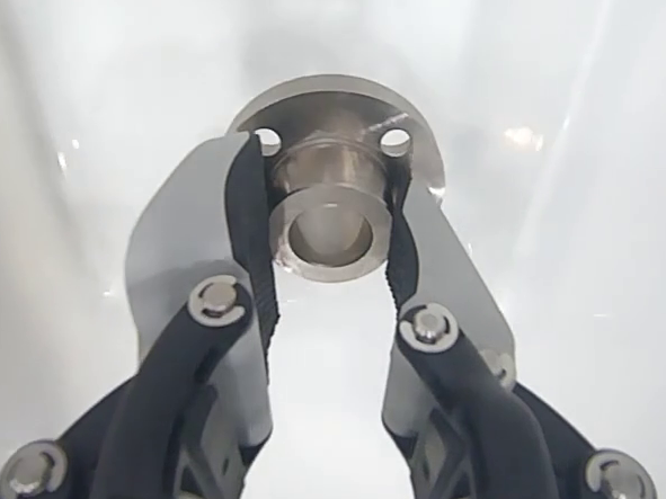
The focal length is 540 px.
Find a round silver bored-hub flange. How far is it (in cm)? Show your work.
Location: (334, 123)
Edge pixels: (315, 77), (377, 266)
Apparent size = √((377 − 315)² + (266 − 77)²) = 199 px
Physical size ≈ 4.8 cm
Depth = focal length × physical size ÷ apparent size = 540 × 4.8 ÷ 199 = 13.0 cm
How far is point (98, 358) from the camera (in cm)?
24.1
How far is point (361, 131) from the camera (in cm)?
12.7
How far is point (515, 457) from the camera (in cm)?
6.9
